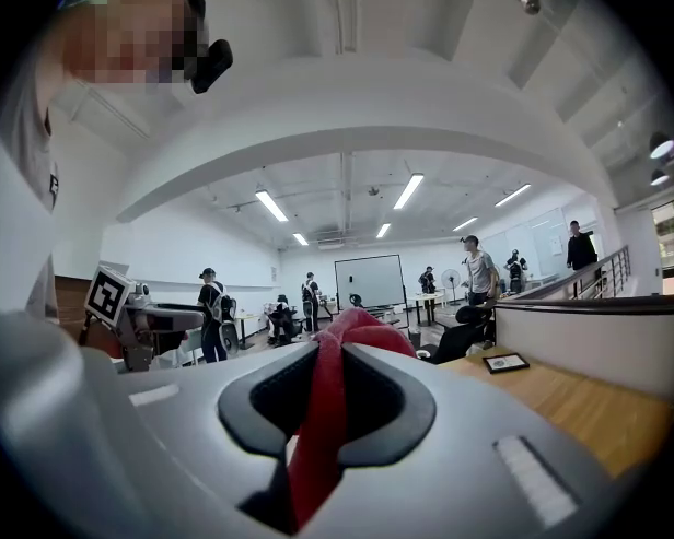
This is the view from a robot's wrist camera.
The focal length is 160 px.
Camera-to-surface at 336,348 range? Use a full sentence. The picture puts the surface at 336,348 at a depth of 0.10 m.
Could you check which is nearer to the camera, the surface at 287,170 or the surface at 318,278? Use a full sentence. In the comparison between the surface at 287,170 and the surface at 318,278, the closer to the camera is the surface at 287,170.
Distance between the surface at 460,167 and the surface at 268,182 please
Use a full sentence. The direct distance between the surface at 460,167 and the surface at 268,182 works out to 4.65 m.
